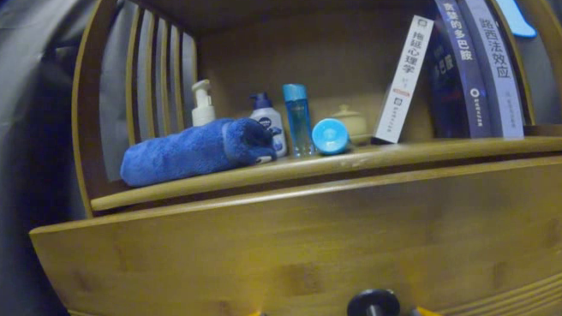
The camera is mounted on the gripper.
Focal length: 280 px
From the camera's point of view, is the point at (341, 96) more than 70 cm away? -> no
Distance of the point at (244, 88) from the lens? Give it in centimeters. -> 59.4 cm
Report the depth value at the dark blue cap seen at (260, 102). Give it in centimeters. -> 51.9 cm
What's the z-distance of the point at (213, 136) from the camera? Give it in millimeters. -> 292 mm
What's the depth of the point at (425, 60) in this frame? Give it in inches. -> 18.1 in
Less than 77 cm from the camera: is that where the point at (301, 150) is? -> yes
